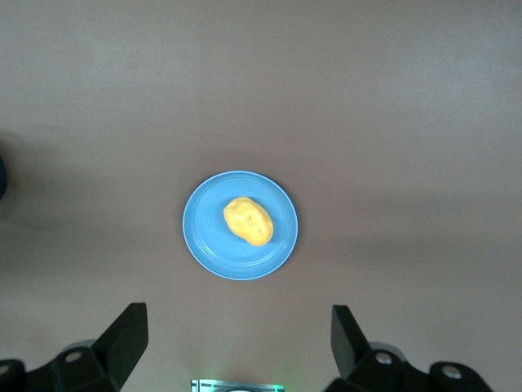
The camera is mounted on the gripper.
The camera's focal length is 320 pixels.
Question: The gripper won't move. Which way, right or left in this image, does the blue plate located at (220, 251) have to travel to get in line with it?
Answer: Right

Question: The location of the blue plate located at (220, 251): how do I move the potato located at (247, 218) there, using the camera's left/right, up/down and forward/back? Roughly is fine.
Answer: 2 inches to the left / 3 inches down / 3 inches forward

